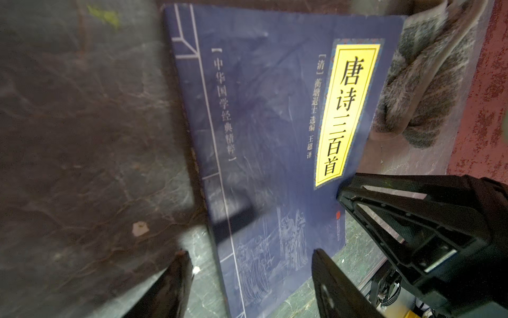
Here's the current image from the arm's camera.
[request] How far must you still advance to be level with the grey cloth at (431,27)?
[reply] 12 centimetres
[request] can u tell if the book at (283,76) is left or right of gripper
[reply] right
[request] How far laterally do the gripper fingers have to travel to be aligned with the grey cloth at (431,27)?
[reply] 15 centimetres right
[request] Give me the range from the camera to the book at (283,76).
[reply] 9 centimetres
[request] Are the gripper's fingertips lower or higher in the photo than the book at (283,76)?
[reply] lower
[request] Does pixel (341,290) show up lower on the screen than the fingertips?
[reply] yes
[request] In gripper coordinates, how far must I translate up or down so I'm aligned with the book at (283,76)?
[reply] 8 centimetres up
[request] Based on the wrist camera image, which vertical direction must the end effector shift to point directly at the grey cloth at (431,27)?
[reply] up
